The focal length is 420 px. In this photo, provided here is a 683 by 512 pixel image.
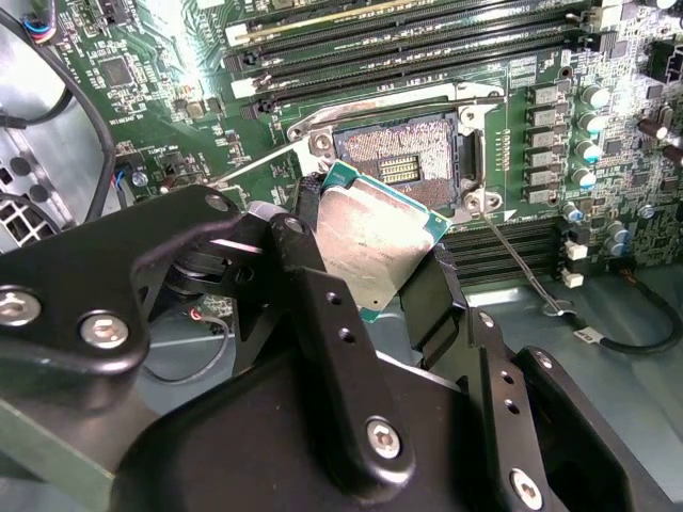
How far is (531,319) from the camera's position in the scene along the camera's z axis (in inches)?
9.57

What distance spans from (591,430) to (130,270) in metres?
0.100

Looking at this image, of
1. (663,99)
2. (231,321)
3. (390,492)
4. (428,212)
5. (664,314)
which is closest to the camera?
(390,492)

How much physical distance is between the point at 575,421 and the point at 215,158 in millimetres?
189

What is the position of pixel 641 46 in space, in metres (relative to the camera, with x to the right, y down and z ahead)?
(0.132, -0.090, 0.183)

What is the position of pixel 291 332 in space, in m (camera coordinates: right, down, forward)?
(-0.010, 0.017, 0.092)

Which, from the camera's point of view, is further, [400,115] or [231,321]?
[231,321]

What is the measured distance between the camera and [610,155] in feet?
0.691

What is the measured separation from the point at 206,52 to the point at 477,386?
0.578 feet

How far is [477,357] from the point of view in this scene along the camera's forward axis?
10.2 centimetres

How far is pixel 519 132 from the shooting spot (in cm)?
20.5

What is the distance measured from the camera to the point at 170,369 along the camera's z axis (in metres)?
0.264

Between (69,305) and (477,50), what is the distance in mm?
182

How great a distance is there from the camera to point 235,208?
0.111 meters

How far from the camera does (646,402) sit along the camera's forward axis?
0.190 m

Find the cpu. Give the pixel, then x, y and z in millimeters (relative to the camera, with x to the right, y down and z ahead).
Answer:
(368, 229), at (10, -8, 146)

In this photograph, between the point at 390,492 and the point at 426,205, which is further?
the point at 426,205

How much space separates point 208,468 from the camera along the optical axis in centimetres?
5.5
